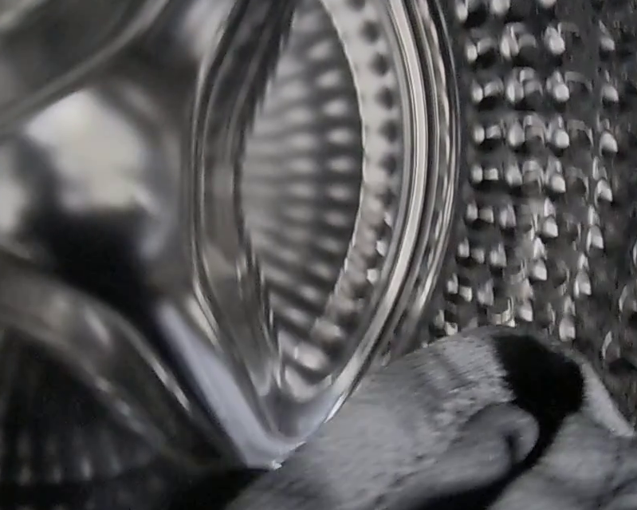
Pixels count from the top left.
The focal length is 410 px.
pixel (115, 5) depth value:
0.141 m
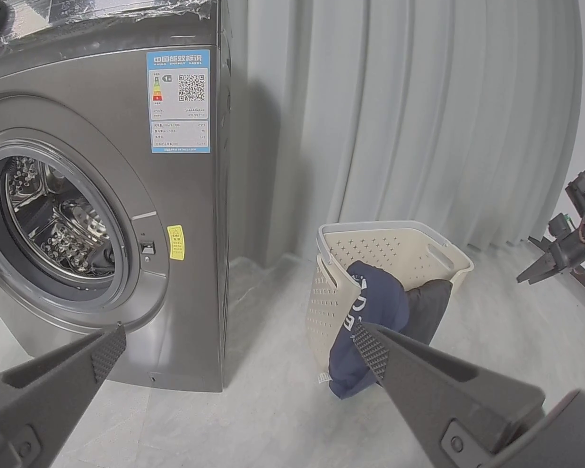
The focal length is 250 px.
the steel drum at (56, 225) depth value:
0.500 m
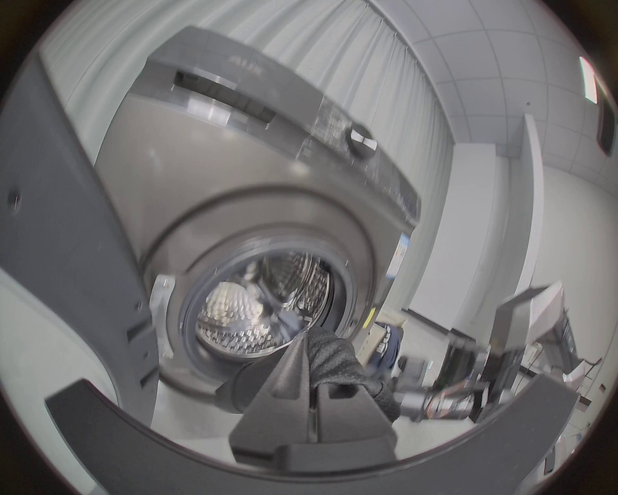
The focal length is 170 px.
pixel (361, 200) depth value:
0.263 m
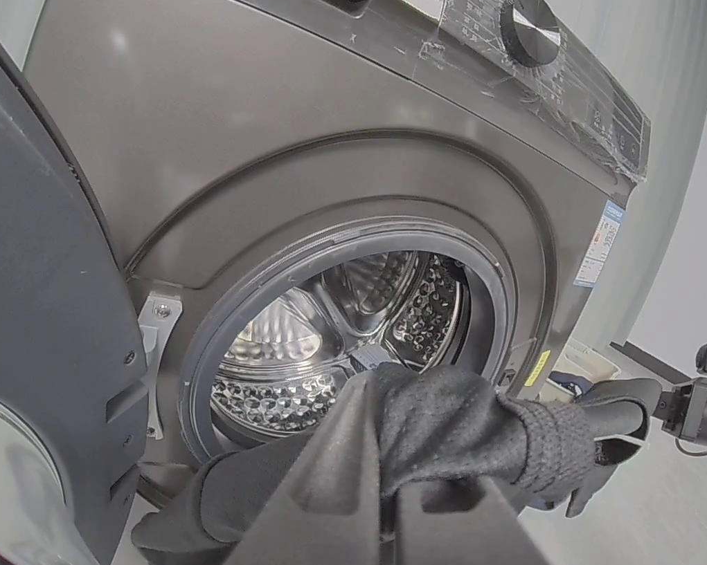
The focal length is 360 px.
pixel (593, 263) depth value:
0.394 m
